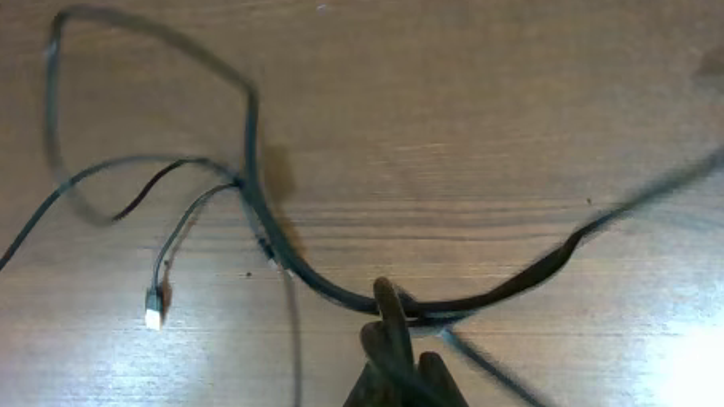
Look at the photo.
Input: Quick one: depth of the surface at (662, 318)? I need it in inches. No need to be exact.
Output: 13 in
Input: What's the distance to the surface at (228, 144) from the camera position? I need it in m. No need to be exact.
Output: 0.40 m
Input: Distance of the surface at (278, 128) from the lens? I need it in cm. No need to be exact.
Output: 38 cm
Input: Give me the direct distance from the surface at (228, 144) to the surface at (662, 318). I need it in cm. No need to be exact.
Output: 33 cm
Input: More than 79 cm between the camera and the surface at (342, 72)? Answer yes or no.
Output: no
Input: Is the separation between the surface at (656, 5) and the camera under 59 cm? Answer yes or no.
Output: yes
